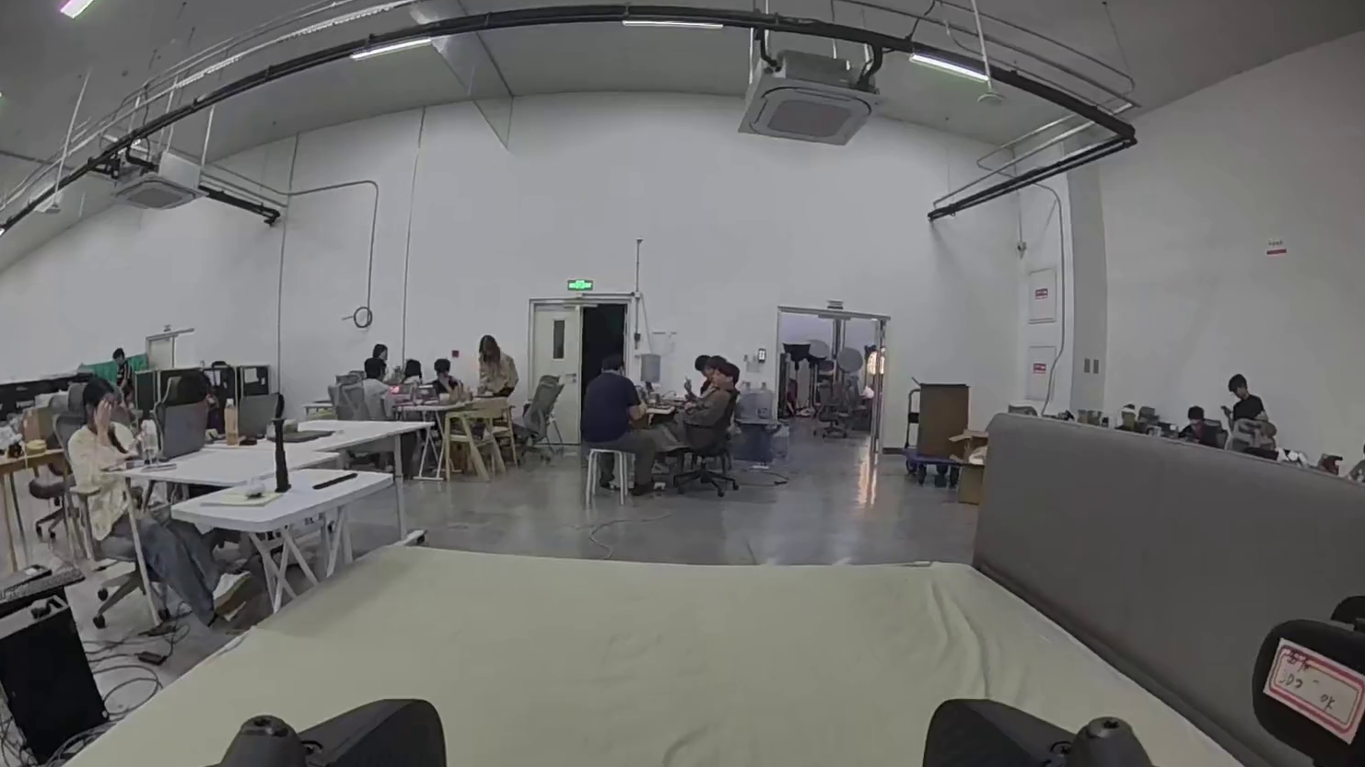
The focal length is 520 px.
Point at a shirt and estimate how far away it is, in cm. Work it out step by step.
Position in the image: (612, 393)
Edge pixels: (606, 441), (615, 372)
Apparent span = √((615 − 606)² + (441 − 372)²) = 70 px
Real span ≈ 56.5 cm
Depth = focal length × real span ÷ apparent span = 520 × 56.5 ÷ 70 = 419.7 cm
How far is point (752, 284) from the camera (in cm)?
702.2
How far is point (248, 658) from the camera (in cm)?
81.6
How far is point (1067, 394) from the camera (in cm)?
610.2
